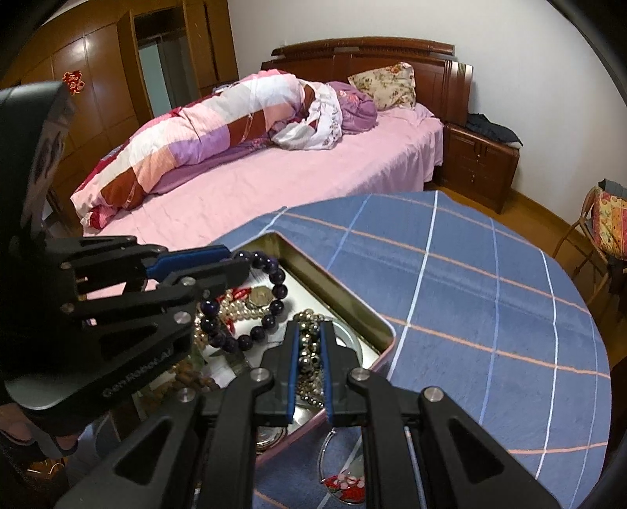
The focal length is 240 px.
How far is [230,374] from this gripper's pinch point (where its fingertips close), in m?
0.084

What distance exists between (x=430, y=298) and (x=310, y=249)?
0.431 ft

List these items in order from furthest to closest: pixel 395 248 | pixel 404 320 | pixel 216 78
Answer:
1. pixel 216 78
2. pixel 395 248
3. pixel 404 320

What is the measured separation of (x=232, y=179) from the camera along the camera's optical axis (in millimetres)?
708

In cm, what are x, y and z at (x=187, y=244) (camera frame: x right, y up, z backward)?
(-27.5, 5.3, -51.0)

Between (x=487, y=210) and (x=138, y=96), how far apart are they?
10.059ft

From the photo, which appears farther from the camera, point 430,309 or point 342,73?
point 342,73

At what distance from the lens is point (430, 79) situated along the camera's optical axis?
41.25 inches

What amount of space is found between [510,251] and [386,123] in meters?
1.156

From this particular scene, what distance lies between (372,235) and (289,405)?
0.219 meters

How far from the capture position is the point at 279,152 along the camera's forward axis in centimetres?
82.9

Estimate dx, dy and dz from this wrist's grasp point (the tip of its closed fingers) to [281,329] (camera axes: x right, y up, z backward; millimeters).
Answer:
(-21, -14, -63)

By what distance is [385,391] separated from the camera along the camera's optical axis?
6.4 cm

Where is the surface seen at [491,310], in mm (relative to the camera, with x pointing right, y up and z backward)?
(179, -42, -178)

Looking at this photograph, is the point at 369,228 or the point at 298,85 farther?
the point at 298,85

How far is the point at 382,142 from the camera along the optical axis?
87.3 cm

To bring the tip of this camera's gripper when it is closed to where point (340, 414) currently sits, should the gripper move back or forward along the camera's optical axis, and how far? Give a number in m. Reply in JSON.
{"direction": "back", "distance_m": 0.068}

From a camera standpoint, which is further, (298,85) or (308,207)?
(298,85)

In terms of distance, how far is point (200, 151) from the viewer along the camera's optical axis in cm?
72.0

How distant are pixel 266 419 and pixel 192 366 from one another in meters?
0.128

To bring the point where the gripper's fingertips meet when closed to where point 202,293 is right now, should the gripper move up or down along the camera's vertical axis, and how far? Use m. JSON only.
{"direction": "up", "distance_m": 0.023}

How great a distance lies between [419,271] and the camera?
8.62 inches

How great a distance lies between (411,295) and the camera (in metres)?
0.204

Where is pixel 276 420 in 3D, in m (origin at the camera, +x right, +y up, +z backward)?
(-0.009, -0.047, -0.063)

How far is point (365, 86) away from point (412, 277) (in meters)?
1.598

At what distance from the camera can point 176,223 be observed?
57.7cm

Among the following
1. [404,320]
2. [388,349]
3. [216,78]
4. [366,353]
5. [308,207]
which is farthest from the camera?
[216,78]
